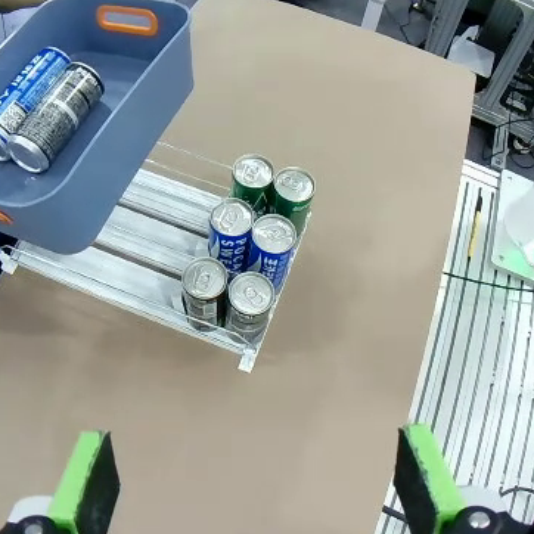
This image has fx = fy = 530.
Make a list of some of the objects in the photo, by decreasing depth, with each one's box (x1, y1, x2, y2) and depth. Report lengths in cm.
blue soda can: [208, 198, 254, 276]; 60.7 cm
blue soda can: [246, 214, 298, 291]; 60.0 cm

